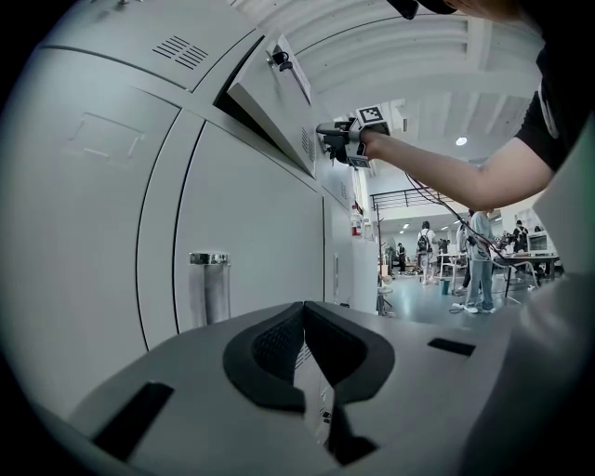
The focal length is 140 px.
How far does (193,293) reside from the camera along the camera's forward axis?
0.107 m

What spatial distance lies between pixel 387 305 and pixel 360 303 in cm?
206.3

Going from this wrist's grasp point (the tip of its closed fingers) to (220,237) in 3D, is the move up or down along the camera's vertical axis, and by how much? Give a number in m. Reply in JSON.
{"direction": "up", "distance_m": 0.052}

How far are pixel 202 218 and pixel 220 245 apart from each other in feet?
0.110

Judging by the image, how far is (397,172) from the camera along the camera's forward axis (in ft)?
16.721

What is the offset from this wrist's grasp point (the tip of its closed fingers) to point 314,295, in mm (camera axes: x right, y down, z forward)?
(25, 77, 182)

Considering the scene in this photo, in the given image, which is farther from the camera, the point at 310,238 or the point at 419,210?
the point at 419,210

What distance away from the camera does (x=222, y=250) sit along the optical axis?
13.7 centimetres

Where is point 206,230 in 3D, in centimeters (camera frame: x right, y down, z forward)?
(-9.2, -0.6, 12.4)

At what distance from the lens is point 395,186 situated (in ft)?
16.834

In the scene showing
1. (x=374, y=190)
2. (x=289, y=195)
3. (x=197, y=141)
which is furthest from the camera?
(x=374, y=190)

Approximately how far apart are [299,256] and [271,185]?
0.132 m

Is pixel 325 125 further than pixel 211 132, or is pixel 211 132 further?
pixel 325 125

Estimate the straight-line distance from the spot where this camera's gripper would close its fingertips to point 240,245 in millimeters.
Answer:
99

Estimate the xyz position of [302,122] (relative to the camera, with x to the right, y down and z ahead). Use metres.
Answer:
(0.007, -0.266, 0.273)

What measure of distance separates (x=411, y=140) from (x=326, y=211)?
6.513m

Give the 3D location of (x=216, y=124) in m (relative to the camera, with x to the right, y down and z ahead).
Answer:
(-0.100, -0.135, 0.126)

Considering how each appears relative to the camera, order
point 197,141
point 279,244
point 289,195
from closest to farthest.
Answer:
point 197,141 → point 279,244 → point 289,195

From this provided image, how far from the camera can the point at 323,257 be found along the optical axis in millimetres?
336

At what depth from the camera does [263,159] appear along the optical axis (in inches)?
7.55

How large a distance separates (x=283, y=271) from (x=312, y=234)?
0.389 feet

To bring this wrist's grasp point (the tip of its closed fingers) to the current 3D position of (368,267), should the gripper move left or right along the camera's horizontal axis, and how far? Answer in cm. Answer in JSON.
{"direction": "right", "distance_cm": 37.5}

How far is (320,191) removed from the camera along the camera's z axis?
1.141 feet

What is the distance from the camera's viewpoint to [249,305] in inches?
6.19

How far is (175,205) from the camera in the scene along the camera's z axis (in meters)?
0.099

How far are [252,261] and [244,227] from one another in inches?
1.72

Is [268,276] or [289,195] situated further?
[289,195]
